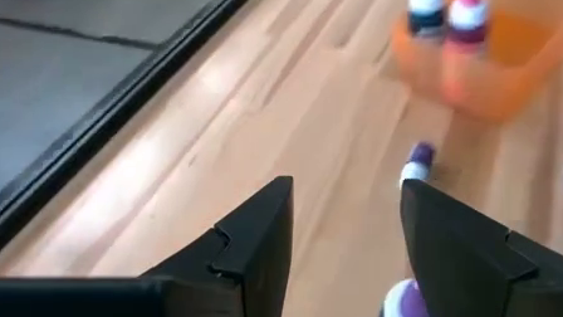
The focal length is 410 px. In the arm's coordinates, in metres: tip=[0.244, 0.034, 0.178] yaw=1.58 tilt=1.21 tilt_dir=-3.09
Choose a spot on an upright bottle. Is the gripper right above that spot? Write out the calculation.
Upright bottle: at (406, 315)
Spot straight below the gripper: below the image
Error right in the image ≈ 0.016 m
Error up in the image ≈ 0.003 m
Image right, in the arm's axes = (cos(yaw), sin(yaw)) = (cos(1.58), sin(1.58)) = (-0.009, 1.000)
Image up, in the arm's axes = (-sin(yaw), cos(yaw)) = (-1.000, -0.009)
Move = error right × image right + error up × image up = 0.016 × (-0.009, 1.000) + 0.003 × (-1.000, -0.009) = (-0.003, 0.016) m
Goal = tip + move = (0.244, 0.034) + (-0.003, 0.016) = (0.241, 0.050) m
Length of the move = √((-0.003)² + 0.016²) = 0.016 m
Lined up (within 0.02 m)? 0.016 < 0.02, so yes
